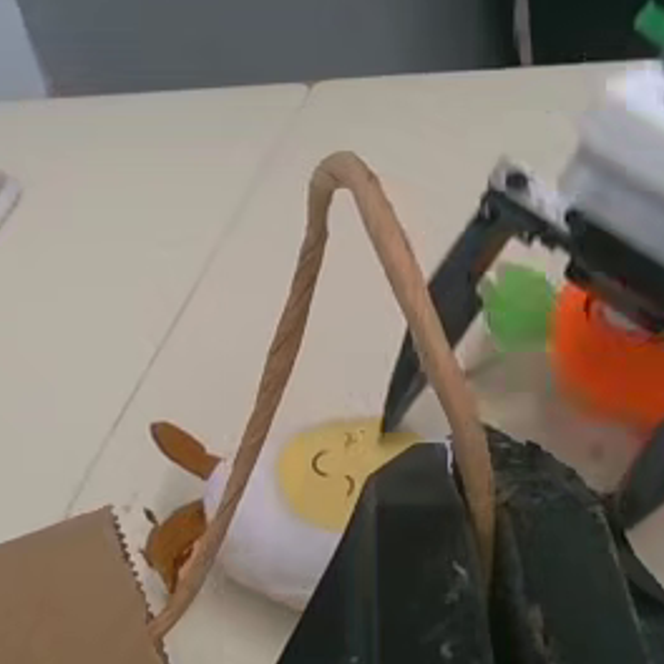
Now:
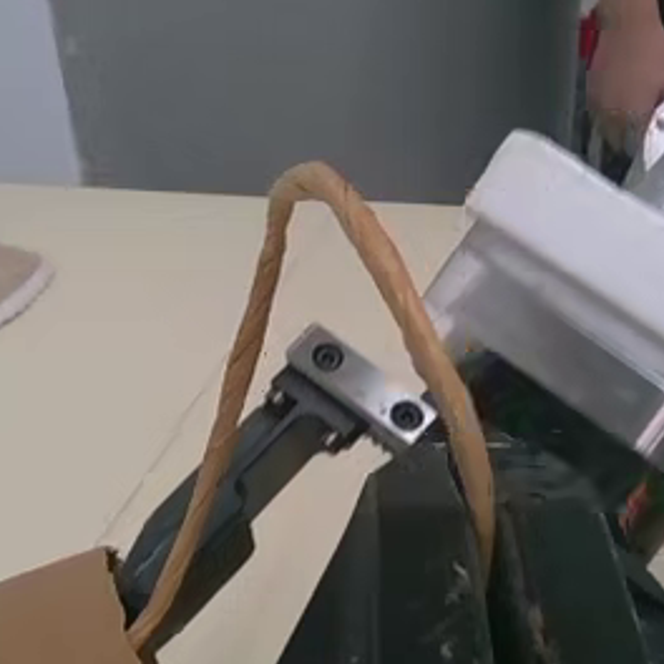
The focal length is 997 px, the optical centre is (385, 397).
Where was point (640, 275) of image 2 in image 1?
moved
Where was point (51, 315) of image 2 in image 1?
[22, 235]
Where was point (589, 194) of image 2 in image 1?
moved
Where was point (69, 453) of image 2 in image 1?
[54, 375]
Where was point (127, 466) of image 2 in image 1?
[115, 381]
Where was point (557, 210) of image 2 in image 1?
moved
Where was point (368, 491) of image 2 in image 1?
on the gripper
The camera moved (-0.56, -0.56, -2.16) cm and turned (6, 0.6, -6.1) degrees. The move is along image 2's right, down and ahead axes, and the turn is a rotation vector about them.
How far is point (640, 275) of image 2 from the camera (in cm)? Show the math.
In image 1: it moved, so can't triangulate
Estimated depth ≈ 14.7 cm
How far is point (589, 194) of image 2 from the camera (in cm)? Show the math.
In image 1: it moved, so can't triangulate
Estimated depth ≈ 15.0 cm
